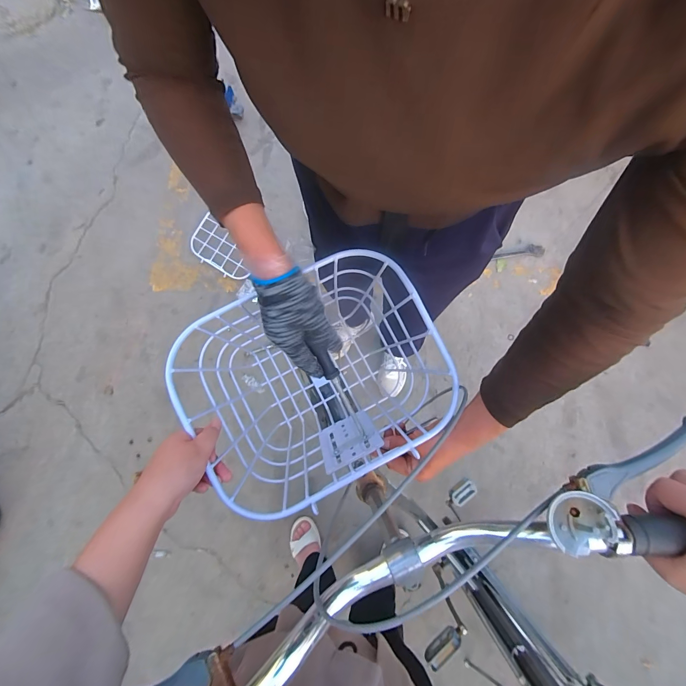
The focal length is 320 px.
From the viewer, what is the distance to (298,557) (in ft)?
3.58

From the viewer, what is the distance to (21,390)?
1253 millimetres

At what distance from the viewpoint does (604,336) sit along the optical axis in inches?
11.66

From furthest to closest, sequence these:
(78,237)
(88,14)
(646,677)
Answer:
1. (88,14)
2. (78,237)
3. (646,677)

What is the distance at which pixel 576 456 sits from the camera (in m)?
1.17

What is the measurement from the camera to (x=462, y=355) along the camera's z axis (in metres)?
1.28

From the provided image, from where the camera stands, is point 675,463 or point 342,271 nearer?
point 342,271

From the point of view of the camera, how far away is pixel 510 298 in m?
1.32

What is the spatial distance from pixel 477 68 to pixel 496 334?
1253 mm

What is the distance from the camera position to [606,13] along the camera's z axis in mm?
137

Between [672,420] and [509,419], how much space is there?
1284mm

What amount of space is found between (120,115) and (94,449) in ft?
5.23

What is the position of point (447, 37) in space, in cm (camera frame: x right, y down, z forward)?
(5.2, -15.2, 16.1)

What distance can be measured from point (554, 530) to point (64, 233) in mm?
1974

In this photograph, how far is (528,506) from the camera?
1.12m

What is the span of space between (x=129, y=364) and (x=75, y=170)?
1.04m

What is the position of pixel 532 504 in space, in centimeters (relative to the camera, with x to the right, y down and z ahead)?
(65.7, 56.1, 112.7)

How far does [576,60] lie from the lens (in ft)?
0.50

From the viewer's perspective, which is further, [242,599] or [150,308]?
[150,308]

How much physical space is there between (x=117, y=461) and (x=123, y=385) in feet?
0.93

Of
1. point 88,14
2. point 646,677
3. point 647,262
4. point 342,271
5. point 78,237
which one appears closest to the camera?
point 647,262

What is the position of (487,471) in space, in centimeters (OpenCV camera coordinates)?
(52.6, 46.8, 118.1)

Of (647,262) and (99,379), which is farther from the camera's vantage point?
(99,379)
